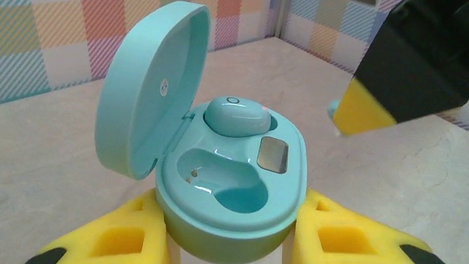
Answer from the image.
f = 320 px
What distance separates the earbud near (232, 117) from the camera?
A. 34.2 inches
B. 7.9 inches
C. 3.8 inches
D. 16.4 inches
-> C
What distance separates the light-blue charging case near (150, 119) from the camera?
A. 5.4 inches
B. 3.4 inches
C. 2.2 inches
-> B
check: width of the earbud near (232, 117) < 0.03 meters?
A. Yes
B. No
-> A
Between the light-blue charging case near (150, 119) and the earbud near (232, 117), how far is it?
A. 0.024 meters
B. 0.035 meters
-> A
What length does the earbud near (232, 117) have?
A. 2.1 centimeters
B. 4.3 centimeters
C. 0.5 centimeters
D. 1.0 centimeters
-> A
